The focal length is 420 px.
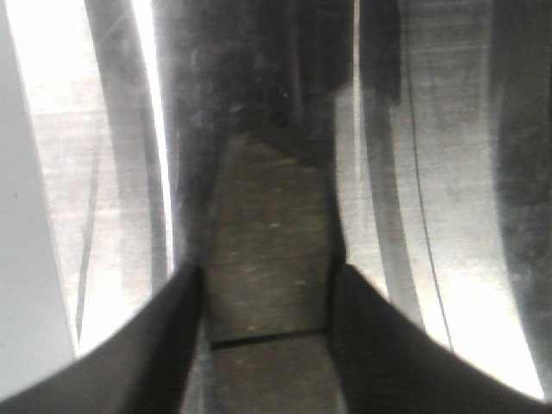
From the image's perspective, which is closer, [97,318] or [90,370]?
[90,370]

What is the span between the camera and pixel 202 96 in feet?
0.35

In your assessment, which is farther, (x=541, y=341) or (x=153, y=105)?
(x=541, y=341)

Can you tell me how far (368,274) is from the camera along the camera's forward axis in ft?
0.42

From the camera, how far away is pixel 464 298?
0.416 feet

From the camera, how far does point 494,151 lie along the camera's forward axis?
11.8cm

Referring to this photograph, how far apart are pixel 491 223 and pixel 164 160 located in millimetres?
92

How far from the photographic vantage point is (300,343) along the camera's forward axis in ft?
0.36

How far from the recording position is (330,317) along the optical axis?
107 millimetres

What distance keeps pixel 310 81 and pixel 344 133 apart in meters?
0.02

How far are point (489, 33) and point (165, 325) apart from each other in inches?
4.23

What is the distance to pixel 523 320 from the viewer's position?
0.13m

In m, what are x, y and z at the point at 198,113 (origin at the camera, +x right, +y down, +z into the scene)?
(-0.017, -0.019, 0.109)

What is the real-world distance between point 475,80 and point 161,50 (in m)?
0.08

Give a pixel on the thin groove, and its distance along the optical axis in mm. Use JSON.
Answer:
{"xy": [268, 339], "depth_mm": 109}

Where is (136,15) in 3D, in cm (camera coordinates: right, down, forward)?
(-3.1, -4.2, 10.3)

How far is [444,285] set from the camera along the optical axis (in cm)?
12.5
